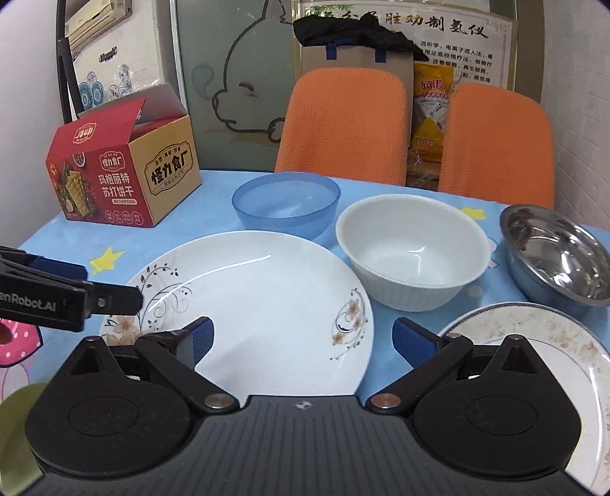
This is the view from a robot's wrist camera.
Give me the depth of the spot at pixel (378,68). Round it. 33 in
Give me the depth of the spot at pixel (266,168). Round it. 60 in
Give me the depth of the spot at pixel (267,35). Round it. 42 in
